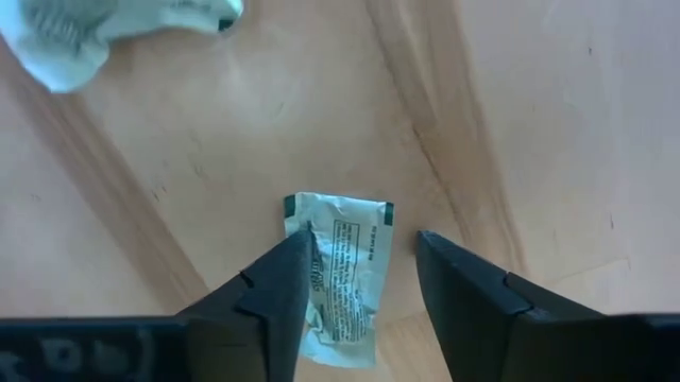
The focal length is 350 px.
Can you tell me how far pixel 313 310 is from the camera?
0.328ft

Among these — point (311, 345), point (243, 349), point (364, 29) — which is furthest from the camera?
point (311, 345)

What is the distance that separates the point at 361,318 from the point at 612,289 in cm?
7.6

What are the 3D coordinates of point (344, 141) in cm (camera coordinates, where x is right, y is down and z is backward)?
(0.2, -1.3, -9.0)

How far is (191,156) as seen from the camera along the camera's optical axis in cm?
9.3

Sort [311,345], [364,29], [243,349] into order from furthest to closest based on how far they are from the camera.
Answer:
[311,345], [364,29], [243,349]

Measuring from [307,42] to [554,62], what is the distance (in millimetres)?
59

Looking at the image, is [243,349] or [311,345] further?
[311,345]

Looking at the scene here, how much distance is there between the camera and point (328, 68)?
8.4 cm

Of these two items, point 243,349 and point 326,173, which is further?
point 326,173

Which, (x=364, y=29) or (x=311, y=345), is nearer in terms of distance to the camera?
(x=364, y=29)

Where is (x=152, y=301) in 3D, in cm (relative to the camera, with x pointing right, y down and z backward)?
(-5.9, 3.6, -11.0)

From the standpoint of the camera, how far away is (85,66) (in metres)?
0.08

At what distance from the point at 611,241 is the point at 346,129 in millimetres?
82

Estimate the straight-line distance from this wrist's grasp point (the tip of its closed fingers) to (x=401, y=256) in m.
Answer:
0.01

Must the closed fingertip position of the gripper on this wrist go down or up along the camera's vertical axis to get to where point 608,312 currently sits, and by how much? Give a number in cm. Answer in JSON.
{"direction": "down", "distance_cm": 1.9}

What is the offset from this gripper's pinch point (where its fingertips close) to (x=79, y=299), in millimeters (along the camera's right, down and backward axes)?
(-94, 17, -1)

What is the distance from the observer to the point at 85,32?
0.07m

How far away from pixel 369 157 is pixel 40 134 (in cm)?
8.8

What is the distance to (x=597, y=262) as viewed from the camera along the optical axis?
10.0 centimetres

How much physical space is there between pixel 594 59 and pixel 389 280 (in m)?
0.08

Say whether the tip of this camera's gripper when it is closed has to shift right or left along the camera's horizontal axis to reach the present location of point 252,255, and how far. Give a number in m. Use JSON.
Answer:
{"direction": "left", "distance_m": 0.036}

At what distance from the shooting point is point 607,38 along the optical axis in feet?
0.26

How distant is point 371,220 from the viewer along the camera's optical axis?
0.09m

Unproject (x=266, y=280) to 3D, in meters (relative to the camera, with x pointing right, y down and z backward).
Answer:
(-0.015, 0.019, -0.072)

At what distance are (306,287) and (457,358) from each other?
0.04m

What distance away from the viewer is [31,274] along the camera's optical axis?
0.11 m
